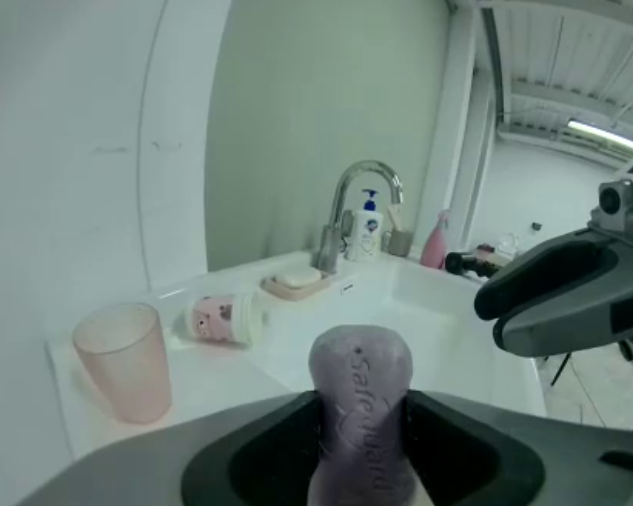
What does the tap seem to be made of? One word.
Metal
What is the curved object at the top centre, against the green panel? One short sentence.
It is a faucet.
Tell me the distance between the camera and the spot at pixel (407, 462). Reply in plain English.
Seen from the camera, the spot at pixel (407, 462) lies at a depth of 7.2 centimetres.
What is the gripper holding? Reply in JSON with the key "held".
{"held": "purple bar of Safeguard soap"}
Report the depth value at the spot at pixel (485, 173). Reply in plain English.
The depth at the spot at pixel (485, 173) is 278.2 centimetres.
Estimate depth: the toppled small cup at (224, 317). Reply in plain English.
The depth of the toppled small cup at (224, 317) is 28.2 centimetres.
